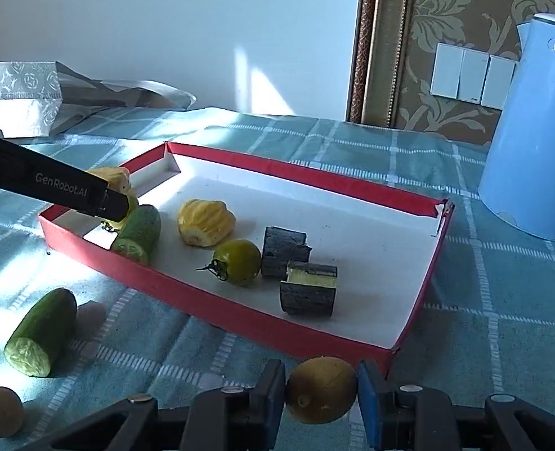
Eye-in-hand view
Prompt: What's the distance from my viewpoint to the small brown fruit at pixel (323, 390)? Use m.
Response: approx. 0.124 metres

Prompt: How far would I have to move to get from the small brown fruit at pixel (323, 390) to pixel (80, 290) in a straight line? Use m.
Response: approx. 0.250 metres

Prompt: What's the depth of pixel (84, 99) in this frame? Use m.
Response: approx. 0.646 metres

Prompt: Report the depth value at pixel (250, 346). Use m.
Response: approx. 0.264 metres

